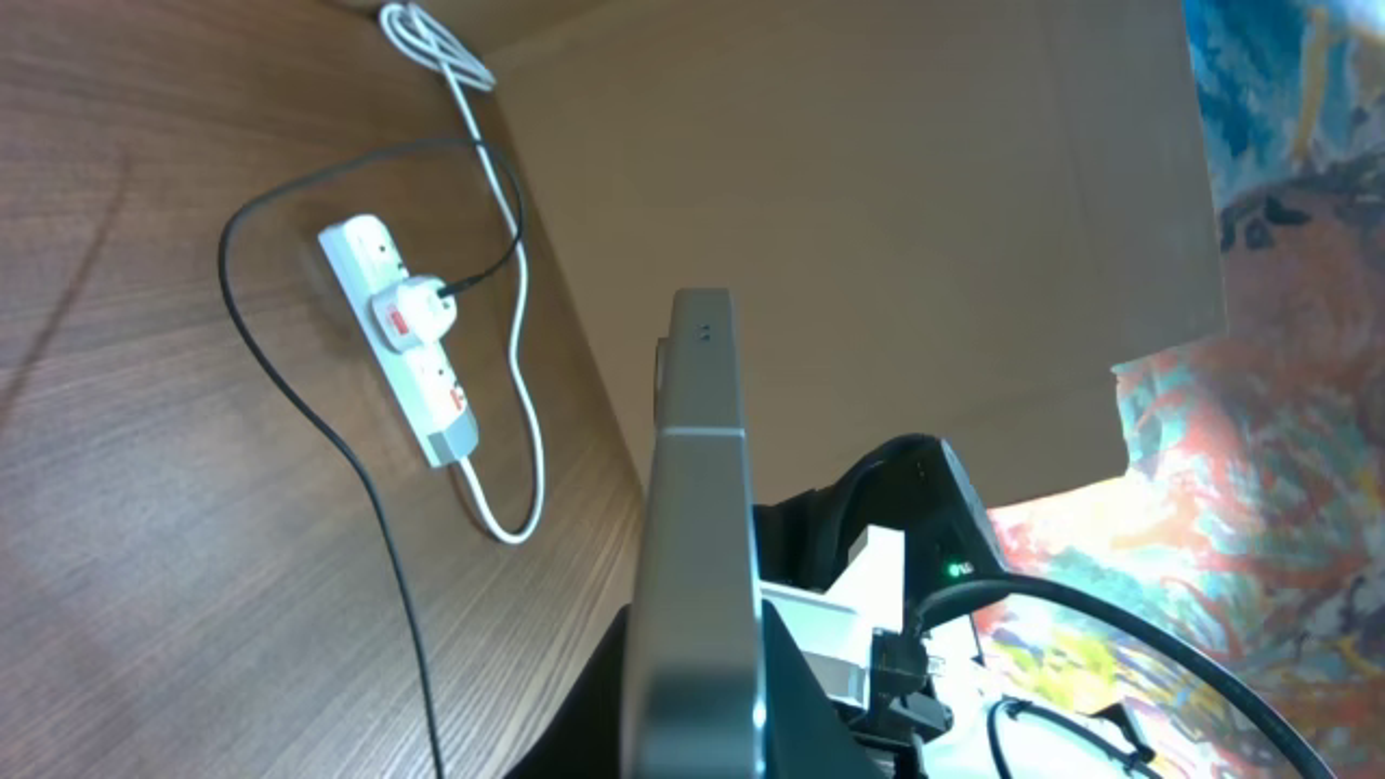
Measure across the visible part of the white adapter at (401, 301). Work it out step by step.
Physical size ≈ 20.3 cm
Edges: (359, 217), (474, 447)
Size in the image = √((474 - 359)² + (447 - 217)²) = 257 px
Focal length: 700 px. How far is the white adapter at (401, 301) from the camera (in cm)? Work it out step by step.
Distance = focal length · physical size / size in the image = 700 · 20.3 / 257 = 55.3 cm
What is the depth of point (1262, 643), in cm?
223.0
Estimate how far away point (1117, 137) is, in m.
0.78
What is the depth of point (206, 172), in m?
0.43
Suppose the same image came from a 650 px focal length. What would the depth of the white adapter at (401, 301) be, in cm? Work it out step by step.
Distance = focal length · physical size / size in the image = 650 · 20.3 / 257 = 51.3 cm
